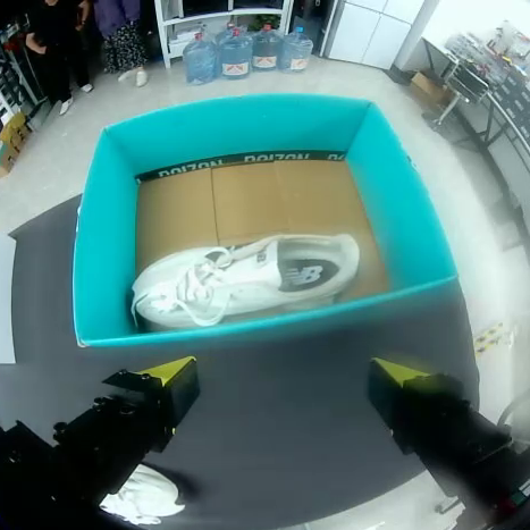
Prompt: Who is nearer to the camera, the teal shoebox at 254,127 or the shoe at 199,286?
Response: The shoe.

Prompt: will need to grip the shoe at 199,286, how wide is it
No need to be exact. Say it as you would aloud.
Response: Seven centimetres.

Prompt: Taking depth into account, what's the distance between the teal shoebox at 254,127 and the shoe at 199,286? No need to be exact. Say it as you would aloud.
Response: Twenty-four centimetres.

